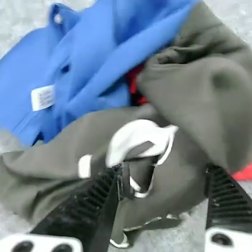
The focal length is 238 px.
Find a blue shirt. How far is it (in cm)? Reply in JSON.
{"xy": [82, 57], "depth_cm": 15.1}
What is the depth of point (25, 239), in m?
0.072
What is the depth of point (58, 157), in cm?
14.8
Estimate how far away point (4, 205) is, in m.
0.182
